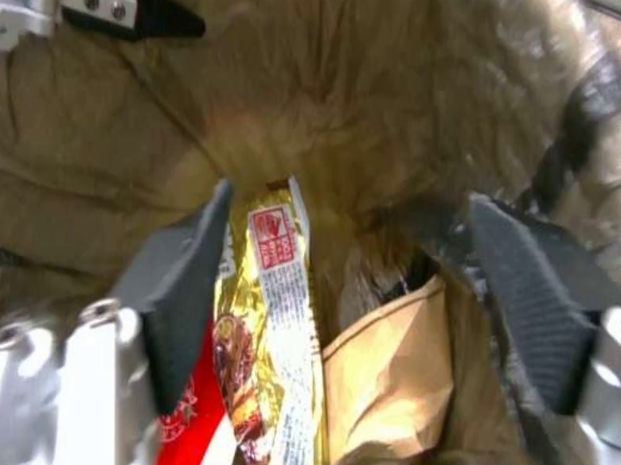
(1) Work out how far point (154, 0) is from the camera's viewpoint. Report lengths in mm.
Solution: Point (154, 0) sits about 180 mm away.
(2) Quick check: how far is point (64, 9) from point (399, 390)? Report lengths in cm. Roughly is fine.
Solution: approx 22 cm
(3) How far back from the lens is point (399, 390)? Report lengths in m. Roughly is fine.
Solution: Roughly 0.23 m from the viewpoint.
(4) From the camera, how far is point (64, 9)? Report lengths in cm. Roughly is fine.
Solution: Roughly 17 cm from the viewpoint.
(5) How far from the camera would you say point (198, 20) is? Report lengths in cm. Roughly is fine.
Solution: Close to 20 cm.
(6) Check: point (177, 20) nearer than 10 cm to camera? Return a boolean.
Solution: False
